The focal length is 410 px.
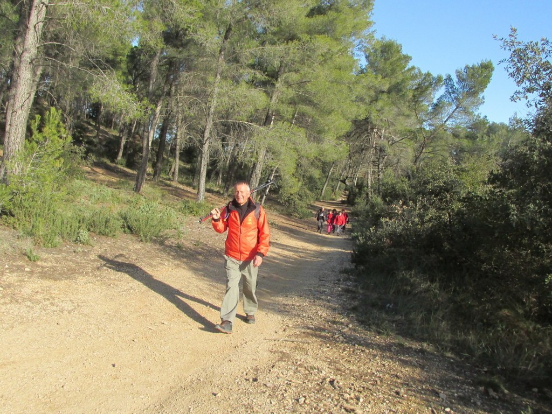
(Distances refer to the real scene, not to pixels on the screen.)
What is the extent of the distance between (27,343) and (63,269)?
233 cm

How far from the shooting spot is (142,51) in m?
21.7

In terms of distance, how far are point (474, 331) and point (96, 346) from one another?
14.8ft

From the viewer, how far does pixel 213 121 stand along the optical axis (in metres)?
16.3

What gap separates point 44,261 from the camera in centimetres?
607

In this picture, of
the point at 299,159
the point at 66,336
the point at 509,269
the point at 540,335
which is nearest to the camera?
the point at 66,336

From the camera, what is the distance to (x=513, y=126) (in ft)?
24.0

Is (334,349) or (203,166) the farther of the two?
(203,166)

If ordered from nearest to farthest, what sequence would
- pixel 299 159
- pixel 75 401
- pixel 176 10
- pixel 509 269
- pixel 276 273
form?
pixel 75 401 < pixel 509 269 < pixel 276 273 < pixel 176 10 < pixel 299 159

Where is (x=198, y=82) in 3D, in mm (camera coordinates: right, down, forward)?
(-3056, -4907, 16016)

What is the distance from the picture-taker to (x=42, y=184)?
7.32 metres

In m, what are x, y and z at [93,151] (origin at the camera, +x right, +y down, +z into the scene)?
(-13.80, -4.20, 30.88)

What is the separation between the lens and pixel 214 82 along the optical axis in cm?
1527

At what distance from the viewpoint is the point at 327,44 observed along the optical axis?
1670cm

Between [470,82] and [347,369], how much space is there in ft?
98.4

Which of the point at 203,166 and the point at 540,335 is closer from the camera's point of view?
the point at 540,335

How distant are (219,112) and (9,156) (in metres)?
10.3

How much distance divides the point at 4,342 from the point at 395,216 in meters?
8.08

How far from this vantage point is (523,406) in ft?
11.9

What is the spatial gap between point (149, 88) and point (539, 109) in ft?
51.0

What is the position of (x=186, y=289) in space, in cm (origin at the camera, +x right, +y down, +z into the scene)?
(-143, 132, 649)

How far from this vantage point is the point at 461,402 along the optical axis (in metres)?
3.63
